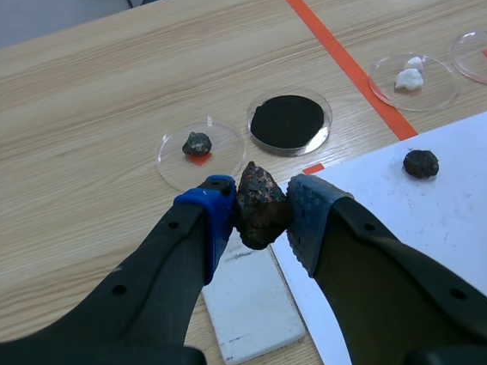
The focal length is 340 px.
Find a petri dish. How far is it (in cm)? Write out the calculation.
Position in the image: (438, 92)
Endpoints: (369, 81), (457, 81)
Apparent span = 457 - 369 = 88 px
Physical span ≈ 9.1 cm
Distance = focal length × physical span / apparent span = 340 × 9.1 / 88 = 35.2 cm
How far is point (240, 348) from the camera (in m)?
0.240
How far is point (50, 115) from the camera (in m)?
0.413
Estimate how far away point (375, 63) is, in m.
0.390
